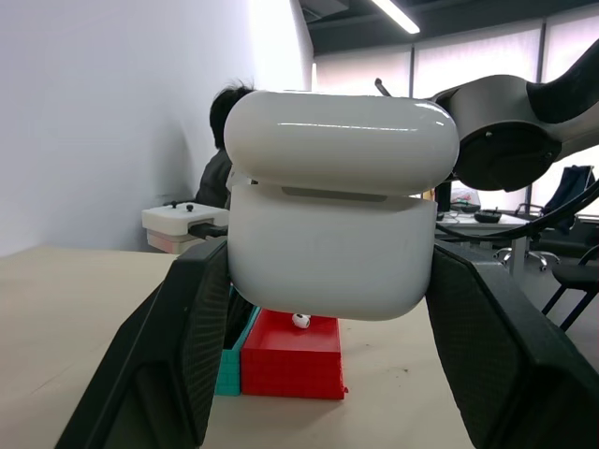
The image puts the case at 332,202 at a depth of nine centimetres.
Looking at the surface at 365,283 and the surface at 464,128, the one further back is the surface at 464,128.
The offset in depth of the surface at 155,234 relative to the surface at 294,358 is fifty-seven centimetres.
The estimated depth of the surface at 288,138 from the camera is eight centimetres.
The estimated depth of the surface at 190,284 from the camera is seven centimetres.
